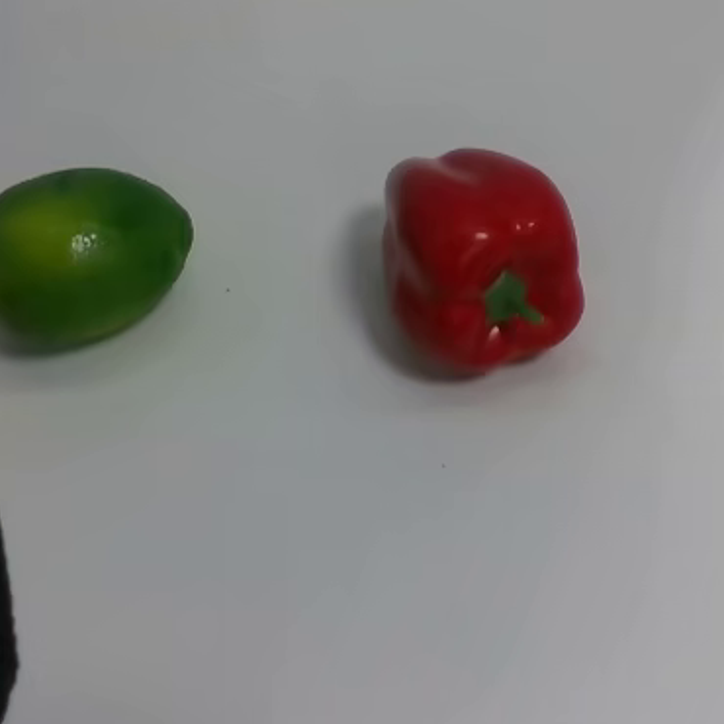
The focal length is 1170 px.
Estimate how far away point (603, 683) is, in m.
0.373
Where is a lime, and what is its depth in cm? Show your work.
Pixel: (73, 257)
Edge pixels: (1, 329), (143, 178)
Span in pixels = √((143 − 1)² + (329 − 178)²) = 207 px
Physical span ≈ 7.5 cm
Distance = focal length × physical span ÷ span in pixels = 1170 × 7.5 ÷ 207 = 42.4 cm
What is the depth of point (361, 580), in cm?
39.4
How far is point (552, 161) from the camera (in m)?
0.522
